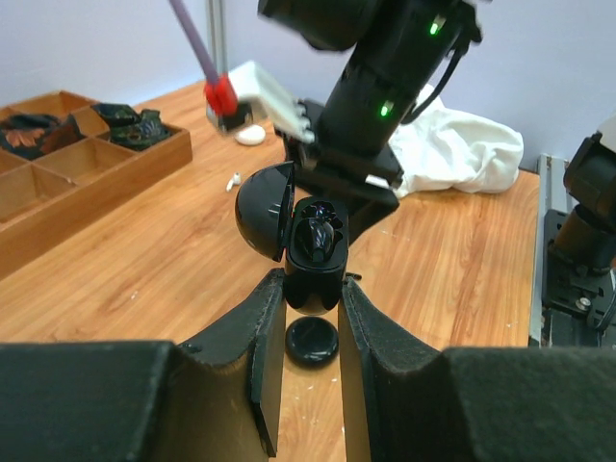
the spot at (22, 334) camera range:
316 mm
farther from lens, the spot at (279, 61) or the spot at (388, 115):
the spot at (279, 61)
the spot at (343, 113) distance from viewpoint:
264 mm
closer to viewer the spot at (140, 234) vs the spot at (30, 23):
the spot at (140, 234)
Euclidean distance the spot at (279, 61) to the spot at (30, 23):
454 mm
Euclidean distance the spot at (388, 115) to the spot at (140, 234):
313 mm
